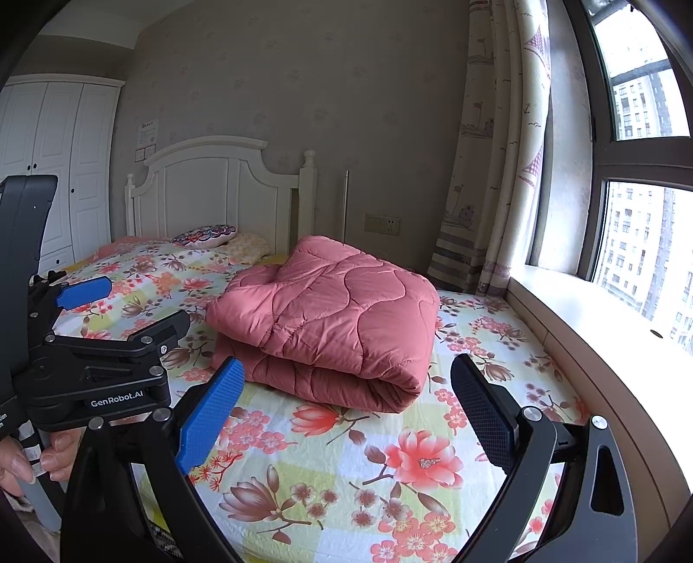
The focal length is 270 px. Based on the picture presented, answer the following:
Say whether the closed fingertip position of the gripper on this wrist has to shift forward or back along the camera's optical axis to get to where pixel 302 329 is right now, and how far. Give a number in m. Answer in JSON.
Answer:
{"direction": "forward", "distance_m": 0.175}

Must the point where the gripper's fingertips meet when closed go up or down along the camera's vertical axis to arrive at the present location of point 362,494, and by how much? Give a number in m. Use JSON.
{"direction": "down", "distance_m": 0.174}

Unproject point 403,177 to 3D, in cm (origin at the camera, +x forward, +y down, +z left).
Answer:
(120.7, -53.5, -27.2)

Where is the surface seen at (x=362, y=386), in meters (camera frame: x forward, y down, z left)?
(0.304, 0.118, -0.018)

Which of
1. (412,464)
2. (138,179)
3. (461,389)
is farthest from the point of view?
(138,179)

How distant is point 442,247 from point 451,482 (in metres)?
0.88

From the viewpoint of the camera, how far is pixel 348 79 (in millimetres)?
1101

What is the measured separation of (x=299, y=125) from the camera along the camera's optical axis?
1.22 meters

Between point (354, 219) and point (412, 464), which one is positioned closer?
point (412, 464)

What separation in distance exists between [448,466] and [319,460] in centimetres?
14.8

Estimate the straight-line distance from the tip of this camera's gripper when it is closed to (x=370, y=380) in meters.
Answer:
0.19

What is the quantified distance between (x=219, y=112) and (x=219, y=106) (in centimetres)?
4.7

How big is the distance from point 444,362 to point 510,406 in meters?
0.37

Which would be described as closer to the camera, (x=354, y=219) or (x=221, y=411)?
(x=221, y=411)

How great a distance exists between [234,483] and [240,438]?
0.205 ft

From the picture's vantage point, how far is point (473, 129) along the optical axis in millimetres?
850

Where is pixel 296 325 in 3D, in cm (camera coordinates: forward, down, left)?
(30.8, 4.4, 5.9)

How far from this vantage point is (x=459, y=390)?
98 millimetres

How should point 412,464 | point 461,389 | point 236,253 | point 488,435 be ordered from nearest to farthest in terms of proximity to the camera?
point 488,435 → point 461,389 → point 412,464 → point 236,253

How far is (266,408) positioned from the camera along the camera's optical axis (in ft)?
1.02

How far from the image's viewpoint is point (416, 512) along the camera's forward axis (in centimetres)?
19.1

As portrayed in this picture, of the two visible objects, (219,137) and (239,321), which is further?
(219,137)

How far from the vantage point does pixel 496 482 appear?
0.21 m

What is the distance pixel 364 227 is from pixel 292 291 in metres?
1.02

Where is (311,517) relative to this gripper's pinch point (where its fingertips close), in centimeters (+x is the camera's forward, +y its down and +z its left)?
(5.5, 18.2, 3.6)

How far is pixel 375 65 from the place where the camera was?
104.8cm

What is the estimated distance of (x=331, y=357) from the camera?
292mm
